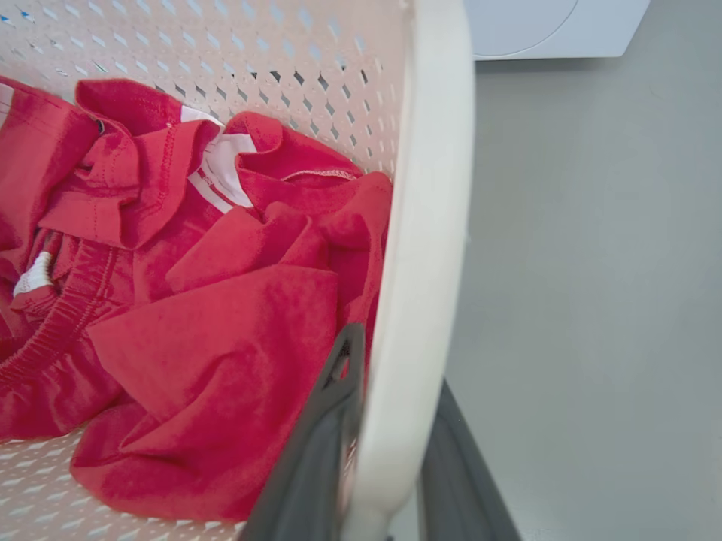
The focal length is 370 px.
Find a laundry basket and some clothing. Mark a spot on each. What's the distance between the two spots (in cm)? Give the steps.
Laundry basket: at (353, 68), depth ≈ 14.7 cm
Clothing: at (179, 237), depth ≈ 18.5 cm
Offset in the image plane ≈ 10.7 cm
Depth offset = 18.5 - 14.7 = 3.8 cm
Distance = √(offset in the image plane² + depth offset²) = √(10.7² + 3.8²) = 11.4 cm
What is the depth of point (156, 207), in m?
0.182
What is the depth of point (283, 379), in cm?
15.1
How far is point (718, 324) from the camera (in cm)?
20.1
